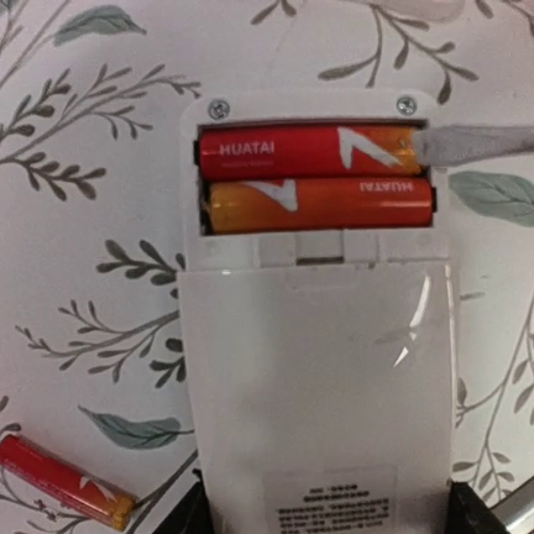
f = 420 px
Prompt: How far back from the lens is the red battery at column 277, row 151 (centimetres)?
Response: 7.5 centimetres.

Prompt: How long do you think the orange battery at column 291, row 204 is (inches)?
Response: 1.7 inches.

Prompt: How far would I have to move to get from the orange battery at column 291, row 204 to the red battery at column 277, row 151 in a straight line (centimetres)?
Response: 1.0 centimetres.

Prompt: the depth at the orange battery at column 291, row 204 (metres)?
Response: 0.077 metres.

